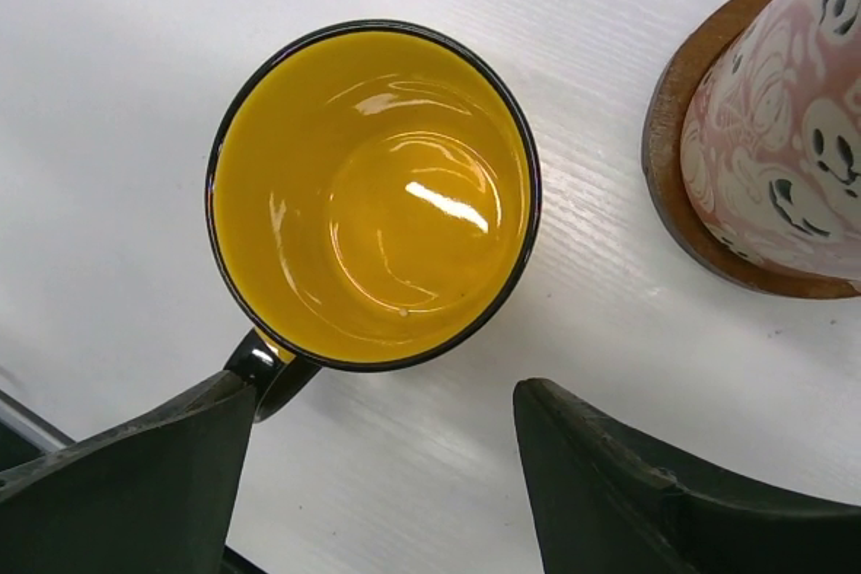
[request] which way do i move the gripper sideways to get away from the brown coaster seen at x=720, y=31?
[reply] Left.
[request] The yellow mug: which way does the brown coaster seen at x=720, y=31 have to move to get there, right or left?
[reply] Left.
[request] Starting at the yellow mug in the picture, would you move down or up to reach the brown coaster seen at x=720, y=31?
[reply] Up.
